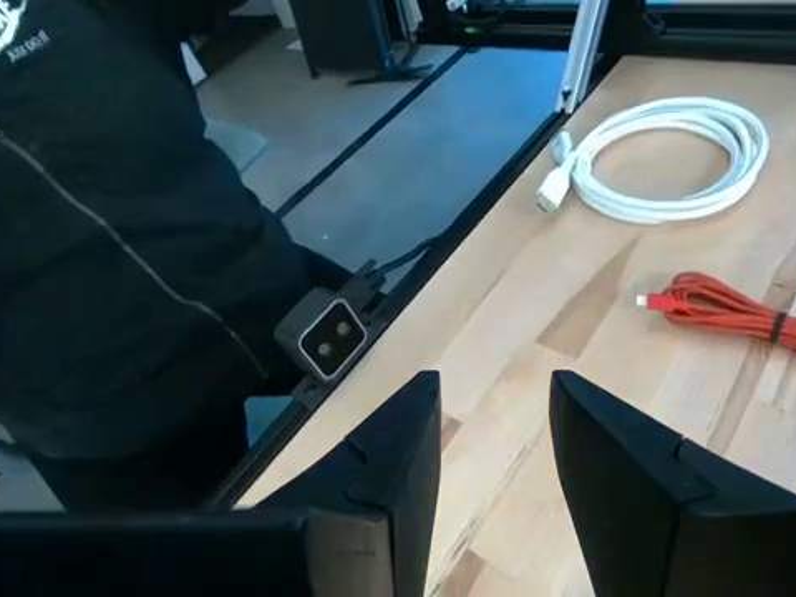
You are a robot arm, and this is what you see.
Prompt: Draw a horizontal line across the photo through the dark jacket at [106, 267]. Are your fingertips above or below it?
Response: Below.

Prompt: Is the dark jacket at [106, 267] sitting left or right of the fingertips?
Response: Left.

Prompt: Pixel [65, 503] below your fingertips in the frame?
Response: Yes.

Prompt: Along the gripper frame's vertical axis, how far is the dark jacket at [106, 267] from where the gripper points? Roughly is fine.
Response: 6 centimeters down.

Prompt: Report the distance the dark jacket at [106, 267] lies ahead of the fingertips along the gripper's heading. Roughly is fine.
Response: Approximately 29 centimeters.

